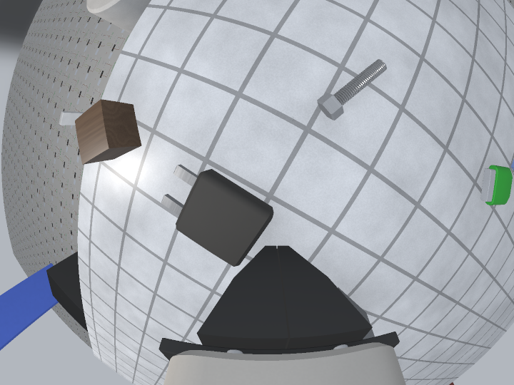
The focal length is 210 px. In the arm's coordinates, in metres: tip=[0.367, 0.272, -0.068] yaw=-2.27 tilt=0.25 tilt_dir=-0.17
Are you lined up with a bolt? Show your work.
Bolt: pixel (350, 90)
Spot straight below the gripper: (277, 246)
Offset right in the picture ≈ 0.037 m
Offset up in the picture ≈ 0.095 m
Picture right, in the arm's axes = (cos(yaw), sin(yaw)) = (cos(-2.27), sin(-2.27)) = (-0.644, -0.765)
Picture up, in the arm's axes = (-sin(yaw), cos(yaw)) = (0.765, -0.644)
Move = offset right × picture right + offset up × picture up = 0.037 × (-0.644, -0.765) + 0.095 × (0.765, -0.644) = (0.049, -0.089) m
Goal = tip + move = (0.367, 0.272) + (0.049, -0.089) = (0.416, 0.183) m
Length of the move = √(0.049² + (-0.089)²) = 0.102 m
Lined up (within 0.02 m)? 0.102 ≥ 0.02, so no
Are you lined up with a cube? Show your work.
Cube: pixel (107, 131)
Spot straight below the gripper: (277, 246)
Offset right in the picture ≈ -0.098 m
Offset up in the picture ≈ 0.076 m
Picture right, in the arm's axes = (cos(yaw), sin(yaw)) = (cos(-2.27), sin(-2.27)) = (-0.644, -0.765)
Picture up, in the arm's axes = (-sin(yaw), cos(yaw)) = (0.765, -0.644)
Move = offset right × picture right + offset up × picture up = -0.098 × (-0.644, -0.765) + 0.076 × (0.765, -0.644) = (0.121, 0.026) m
Goal = tip + move = (0.367, 0.272) + (0.121, 0.026) = (0.488, 0.298) m
Length of the move = √(0.121² + 0.026²) = 0.124 m
Lined up (within 0.02 m)? 0.124 ≥ 0.02, so no
